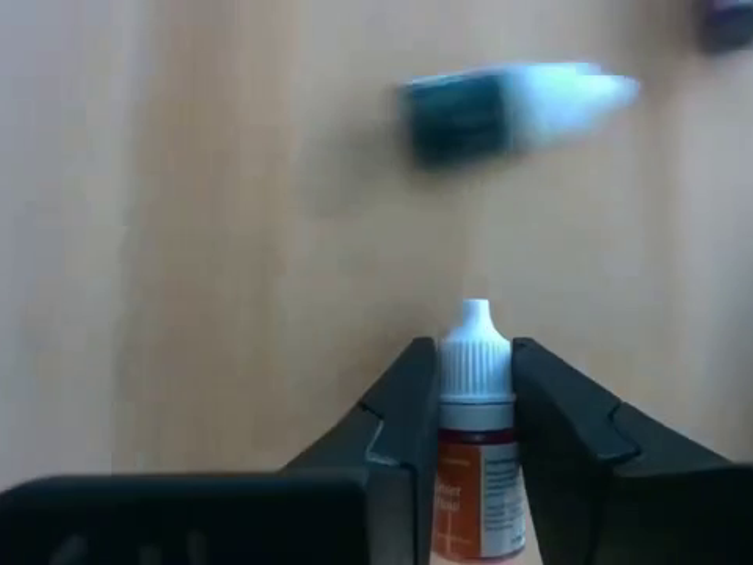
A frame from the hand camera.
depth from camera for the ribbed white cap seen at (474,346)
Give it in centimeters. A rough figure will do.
10 centimeters
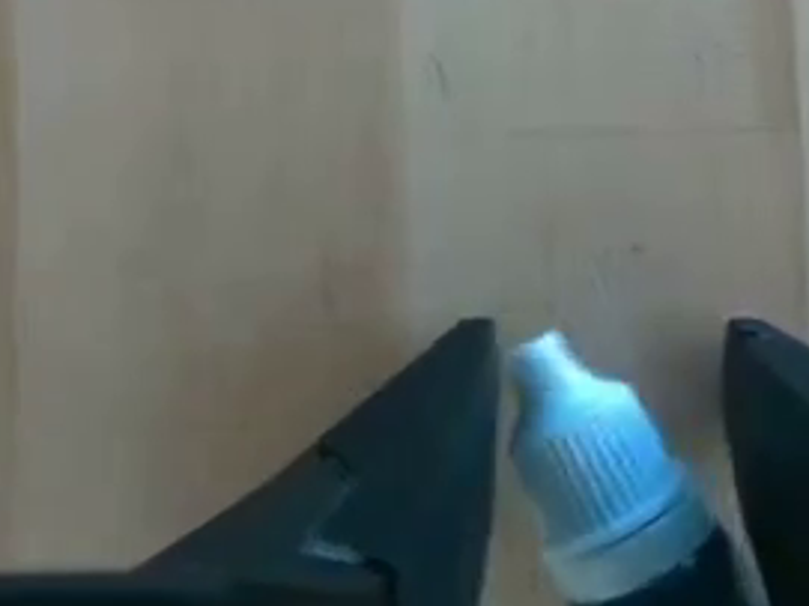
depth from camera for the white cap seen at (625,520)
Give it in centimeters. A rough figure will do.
9 centimeters
